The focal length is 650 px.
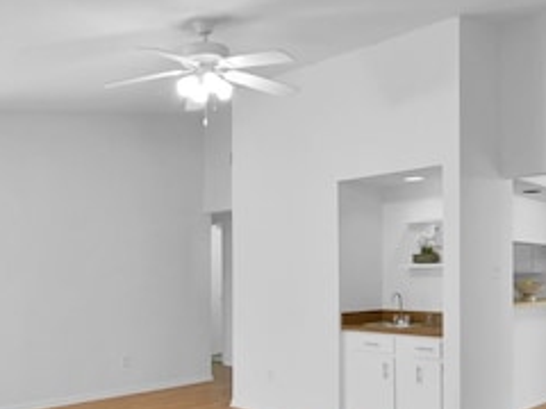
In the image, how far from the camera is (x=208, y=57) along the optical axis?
4094mm

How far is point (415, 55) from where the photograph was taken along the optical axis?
17.0 ft

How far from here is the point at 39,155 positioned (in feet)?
21.3

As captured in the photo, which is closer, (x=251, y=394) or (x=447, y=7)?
(x=447, y=7)

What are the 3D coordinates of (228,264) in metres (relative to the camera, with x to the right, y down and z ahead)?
(-0.68, 0.91, 9.44)

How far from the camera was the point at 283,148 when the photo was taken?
614 centimetres

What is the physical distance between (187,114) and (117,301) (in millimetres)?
2374

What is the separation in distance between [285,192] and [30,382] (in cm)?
317

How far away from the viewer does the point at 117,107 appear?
21.7 ft

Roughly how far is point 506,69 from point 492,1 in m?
0.79

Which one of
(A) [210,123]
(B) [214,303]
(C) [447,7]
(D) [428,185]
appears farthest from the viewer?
(B) [214,303]

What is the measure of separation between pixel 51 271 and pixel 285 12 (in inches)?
147

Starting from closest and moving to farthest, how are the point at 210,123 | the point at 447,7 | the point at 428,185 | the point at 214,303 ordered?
the point at 447,7
the point at 428,185
the point at 210,123
the point at 214,303

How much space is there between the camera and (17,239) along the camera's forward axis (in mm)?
6257

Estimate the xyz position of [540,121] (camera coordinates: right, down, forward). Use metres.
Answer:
(1.93, -0.58, 5.09)

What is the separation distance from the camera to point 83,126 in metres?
6.88

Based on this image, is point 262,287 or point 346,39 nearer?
point 346,39

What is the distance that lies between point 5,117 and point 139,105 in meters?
1.31

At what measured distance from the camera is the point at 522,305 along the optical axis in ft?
21.1

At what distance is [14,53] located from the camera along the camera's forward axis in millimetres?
4308

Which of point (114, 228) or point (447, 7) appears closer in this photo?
point (447, 7)

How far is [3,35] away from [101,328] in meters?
3.76

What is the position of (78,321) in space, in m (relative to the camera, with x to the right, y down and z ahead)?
(-2.08, 1.25, 6.65)
